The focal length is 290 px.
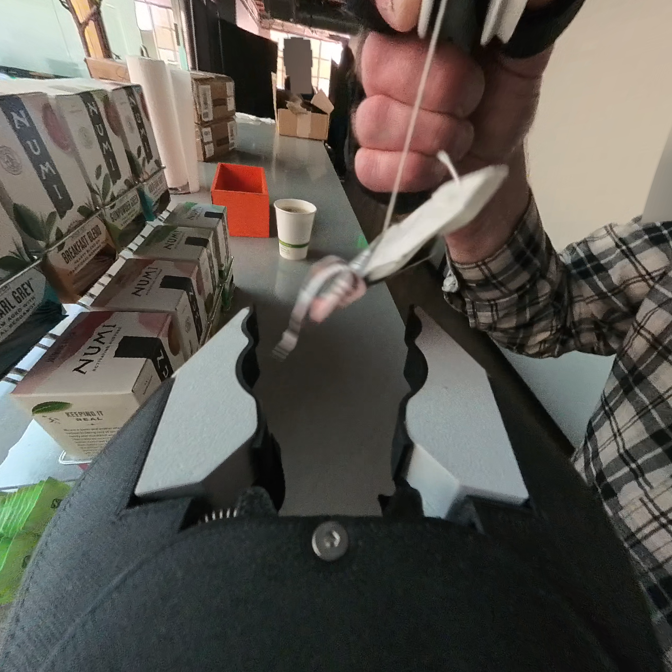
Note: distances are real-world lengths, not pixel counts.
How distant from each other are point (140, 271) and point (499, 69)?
0.317 m

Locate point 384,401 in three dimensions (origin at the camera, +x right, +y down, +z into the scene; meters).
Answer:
(0.066, 0.089, 0.399)

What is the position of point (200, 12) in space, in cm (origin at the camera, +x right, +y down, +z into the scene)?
(-116.3, -276.7, 249.2)

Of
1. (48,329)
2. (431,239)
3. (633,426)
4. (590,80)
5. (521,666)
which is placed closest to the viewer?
(521,666)

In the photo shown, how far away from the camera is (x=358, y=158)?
6.42 inches

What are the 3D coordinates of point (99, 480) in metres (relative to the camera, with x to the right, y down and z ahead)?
(-0.050, 0.031, 0.061)

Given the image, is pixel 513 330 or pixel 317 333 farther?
pixel 317 333

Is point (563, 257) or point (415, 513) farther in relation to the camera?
point (563, 257)

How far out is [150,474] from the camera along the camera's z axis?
6.3 cm

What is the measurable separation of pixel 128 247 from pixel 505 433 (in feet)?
1.322

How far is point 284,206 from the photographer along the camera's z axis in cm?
64.3

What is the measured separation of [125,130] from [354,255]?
495mm

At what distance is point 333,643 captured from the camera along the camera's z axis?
39 mm

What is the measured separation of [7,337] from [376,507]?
325 millimetres

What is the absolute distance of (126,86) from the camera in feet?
1.053

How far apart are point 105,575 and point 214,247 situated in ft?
1.330

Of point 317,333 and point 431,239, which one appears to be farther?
point 317,333

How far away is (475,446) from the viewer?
0.069m

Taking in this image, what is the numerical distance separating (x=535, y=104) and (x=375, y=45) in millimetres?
93

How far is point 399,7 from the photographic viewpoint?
0.335 ft

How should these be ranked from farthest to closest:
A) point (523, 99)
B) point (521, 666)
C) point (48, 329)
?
point (48, 329), point (523, 99), point (521, 666)

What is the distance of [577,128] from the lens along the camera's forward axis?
170.8cm

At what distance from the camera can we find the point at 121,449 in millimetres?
68
